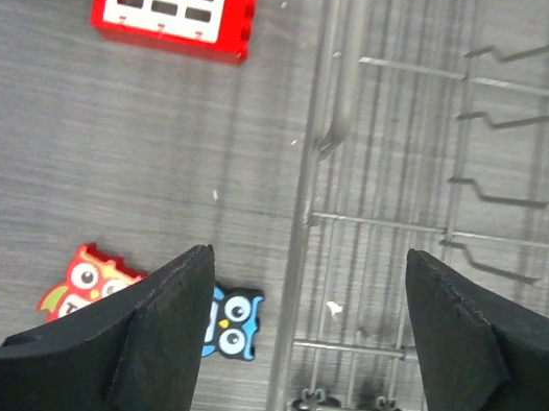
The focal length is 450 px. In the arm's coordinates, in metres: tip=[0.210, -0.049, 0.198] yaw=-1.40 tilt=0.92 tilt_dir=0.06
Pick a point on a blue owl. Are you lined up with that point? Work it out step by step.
Blue owl: at (234, 325)
Spot straight below the gripper: (277, 237)
Gap right in the picture ≈ -0.031 m
Gap up in the picture ≈ -0.061 m
Picture right, in the arm's axes = (cos(yaw), sin(yaw)) = (cos(-1.40), sin(-1.40)) = (0.170, -0.985)
Picture up, in the arm's axes = (-sin(yaw), cos(yaw)) = (0.985, 0.170)
Move = gap right * picture right + gap up * picture up = -0.031 * (0.170, -0.985) + (-0.061) * (0.985, 0.170) = (-0.065, 0.020) m
Goal = tip + move = (0.210, -0.049) + (-0.065, 0.020) = (0.145, -0.029) m
Distance to move = sqrt((-0.065)^2 + 0.020^2) = 0.068 m
Lined up (within 0.02 m)? 0.068 >= 0.02, so no
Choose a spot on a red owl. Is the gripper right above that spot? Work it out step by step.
Red owl: at (99, 276)
Spot straight below the gripper: (277, 237)
Gap right in the picture ≈ -0.121 m
Gap up in the picture ≈ -0.026 m
Picture right, in the arm's axes = (cos(yaw), sin(yaw)) = (cos(-1.40), sin(-1.40)) = (0.170, -0.985)
Picture up, in the arm's axes = (-sin(yaw), cos(yaw)) = (0.985, 0.170)
Move = gap right * picture right + gap up * picture up = -0.121 * (0.170, -0.985) + (-0.026) * (0.985, 0.170) = (-0.046, 0.115) m
Goal = tip + move = (0.210, -0.049) + (-0.046, 0.115) = (0.164, 0.066) m
Distance to move = sqrt((-0.046)^2 + 0.115^2) = 0.124 m
Lined up (within 0.02 m)? 0.124 >= 0.02, so no
